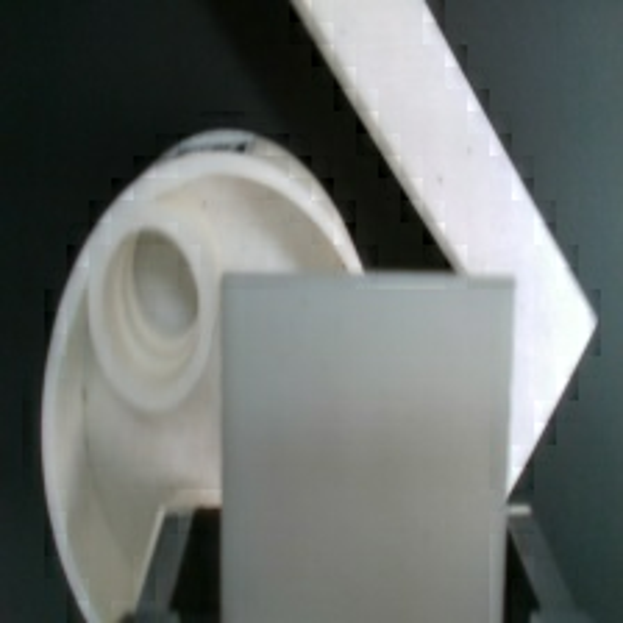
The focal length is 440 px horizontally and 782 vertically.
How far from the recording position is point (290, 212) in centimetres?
12.4

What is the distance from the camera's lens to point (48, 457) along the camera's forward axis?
4.32 inches

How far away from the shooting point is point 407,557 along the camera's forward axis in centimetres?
7.0

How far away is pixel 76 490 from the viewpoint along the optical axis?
0.121 metres

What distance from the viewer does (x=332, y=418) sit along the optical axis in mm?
70

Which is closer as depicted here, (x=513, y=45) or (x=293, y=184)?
(x=293, y=184)

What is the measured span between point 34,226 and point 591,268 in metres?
0.185

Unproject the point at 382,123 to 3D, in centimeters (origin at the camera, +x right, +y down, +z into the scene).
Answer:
(1.7, -2.6, 11.1)

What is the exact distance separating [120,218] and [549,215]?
0.442ft

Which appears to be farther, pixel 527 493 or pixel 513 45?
pixel 527 493

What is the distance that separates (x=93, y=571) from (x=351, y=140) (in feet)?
0.335

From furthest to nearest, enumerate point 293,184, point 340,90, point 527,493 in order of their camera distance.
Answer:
point 527,493 → point 340,90 → point 293,184

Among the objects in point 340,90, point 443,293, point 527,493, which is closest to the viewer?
point 443,293

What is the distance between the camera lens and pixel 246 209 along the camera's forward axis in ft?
0.405

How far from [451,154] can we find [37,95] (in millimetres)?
118

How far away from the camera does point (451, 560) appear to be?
7.0 cm

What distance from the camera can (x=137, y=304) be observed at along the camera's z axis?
0.414 ft

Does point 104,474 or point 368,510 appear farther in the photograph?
point 104,474

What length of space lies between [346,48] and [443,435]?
6.2cm

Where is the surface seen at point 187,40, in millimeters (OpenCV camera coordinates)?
(-38, -44, 130)

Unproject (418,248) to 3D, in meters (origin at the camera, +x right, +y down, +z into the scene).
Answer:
(0.034, -0.011, 0.145)

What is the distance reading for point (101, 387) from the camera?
0.125 metres
